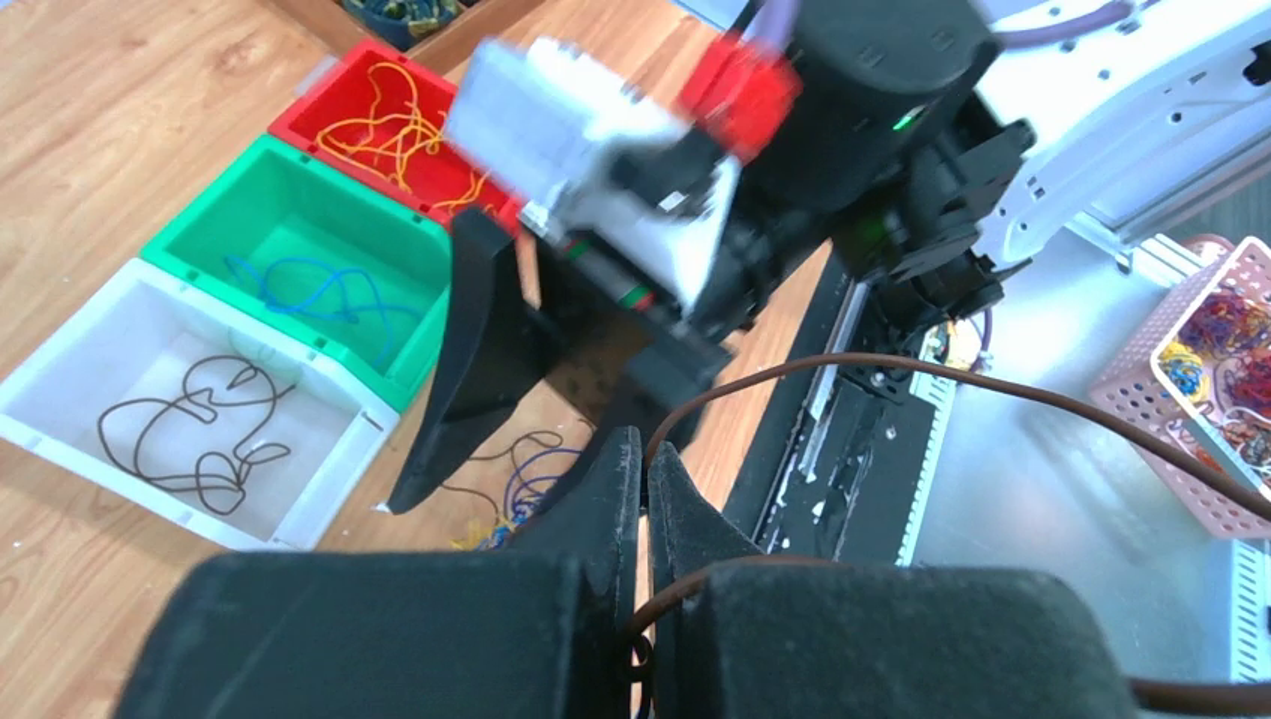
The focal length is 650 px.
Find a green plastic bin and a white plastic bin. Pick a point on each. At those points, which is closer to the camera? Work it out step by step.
Green plastic bin: at (302, 247), depth ≈ 50.6 cm
White plastic bin: at (152, 328), depth ≈ 42.4 cm
Comparison: 42.4 < 50.6
Answer: white plastic bin
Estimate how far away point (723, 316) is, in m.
0.217
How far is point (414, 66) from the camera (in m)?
0.510
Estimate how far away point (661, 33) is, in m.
0.712
